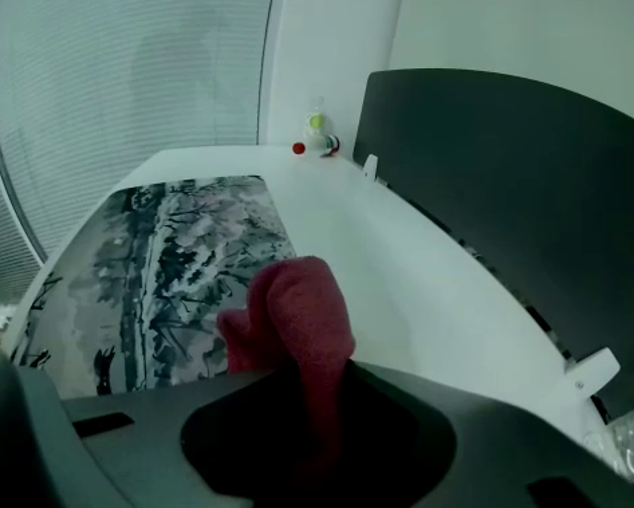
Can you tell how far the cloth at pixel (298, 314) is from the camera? 0.108 meters
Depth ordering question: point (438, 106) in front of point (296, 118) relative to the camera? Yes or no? yes
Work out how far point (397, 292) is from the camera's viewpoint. 0.191 meters
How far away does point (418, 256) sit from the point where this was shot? 0.245 meters
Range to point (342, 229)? 0.269 meters
